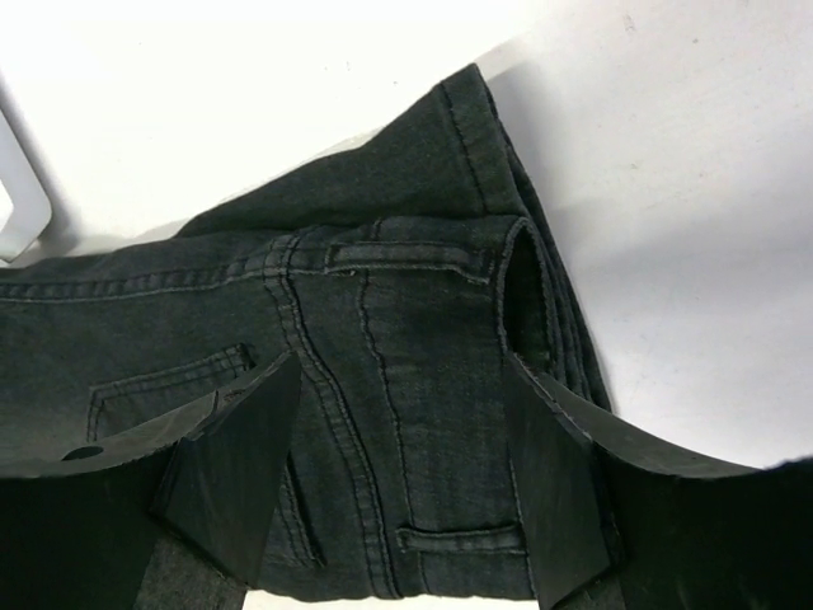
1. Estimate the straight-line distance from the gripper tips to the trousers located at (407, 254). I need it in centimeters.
4.5
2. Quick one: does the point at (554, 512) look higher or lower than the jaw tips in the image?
lower
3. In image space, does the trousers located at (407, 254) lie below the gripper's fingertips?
no
